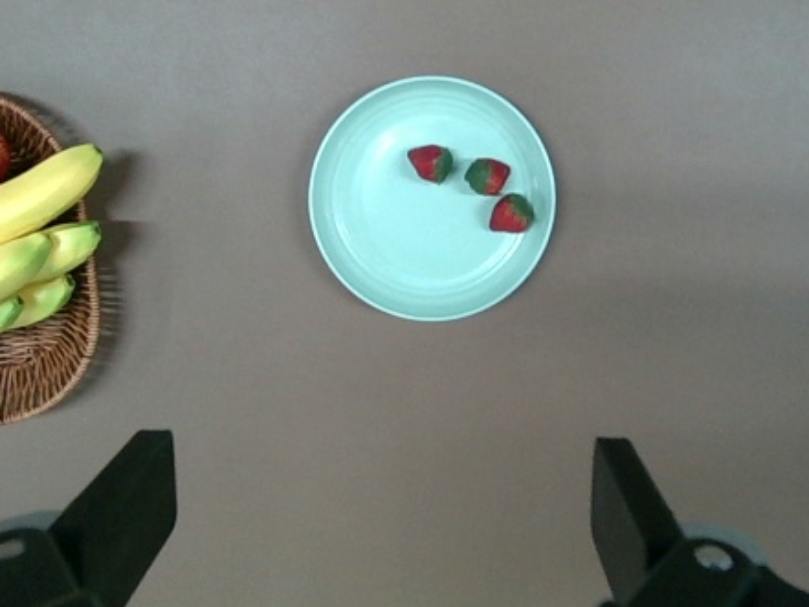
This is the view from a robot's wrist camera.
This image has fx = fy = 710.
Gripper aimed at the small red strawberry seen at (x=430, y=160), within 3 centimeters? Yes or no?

no

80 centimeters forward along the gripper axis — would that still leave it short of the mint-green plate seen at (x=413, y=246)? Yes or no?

no

